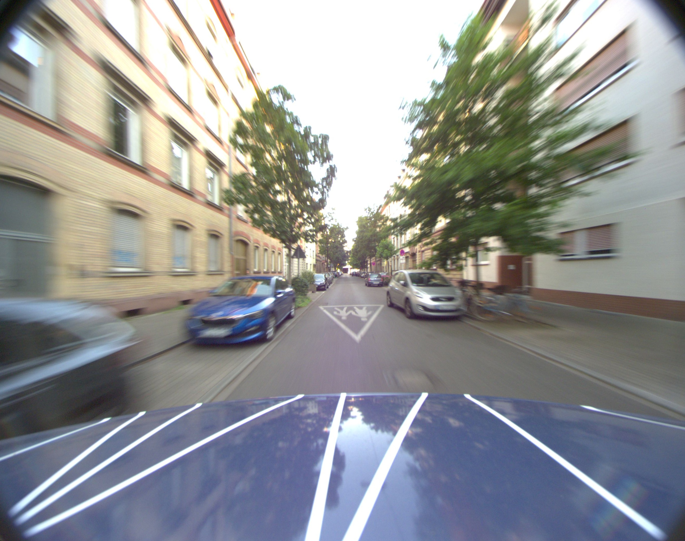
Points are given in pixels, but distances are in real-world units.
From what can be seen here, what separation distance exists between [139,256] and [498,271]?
52.9 feet

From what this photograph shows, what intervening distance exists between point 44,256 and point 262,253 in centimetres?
1349

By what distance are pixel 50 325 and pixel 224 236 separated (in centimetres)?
1231

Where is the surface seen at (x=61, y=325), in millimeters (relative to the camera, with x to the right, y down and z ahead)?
(-2116, 394, 1804)

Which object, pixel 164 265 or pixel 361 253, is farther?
pixel 361 253

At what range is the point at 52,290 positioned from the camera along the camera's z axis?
18.0 ft

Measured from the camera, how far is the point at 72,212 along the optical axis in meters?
5.78

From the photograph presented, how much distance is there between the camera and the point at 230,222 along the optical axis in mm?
13485

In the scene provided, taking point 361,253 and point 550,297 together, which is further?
point 361,253

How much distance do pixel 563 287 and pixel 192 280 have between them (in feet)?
49.1

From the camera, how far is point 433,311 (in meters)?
6.99

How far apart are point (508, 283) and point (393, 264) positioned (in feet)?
99.3

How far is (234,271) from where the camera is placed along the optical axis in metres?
14.2

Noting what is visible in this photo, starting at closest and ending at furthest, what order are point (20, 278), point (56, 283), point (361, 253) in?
point (20, 278)
point (56, 283)
point (361, 253)

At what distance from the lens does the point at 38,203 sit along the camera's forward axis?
5.32 meters

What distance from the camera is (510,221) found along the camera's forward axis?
5.34 meters

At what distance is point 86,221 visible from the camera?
6.10 m

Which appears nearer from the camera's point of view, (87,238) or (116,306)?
(87,238)

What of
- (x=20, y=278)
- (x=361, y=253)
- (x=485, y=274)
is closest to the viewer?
(x=20, y=278)

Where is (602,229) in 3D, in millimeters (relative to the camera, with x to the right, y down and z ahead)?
(8474, -1436, 7878)

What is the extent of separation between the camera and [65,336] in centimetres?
174

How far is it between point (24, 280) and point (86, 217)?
74.0 inches

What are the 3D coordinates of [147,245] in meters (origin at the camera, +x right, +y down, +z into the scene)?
(-6.50, -0.93, 7.97)
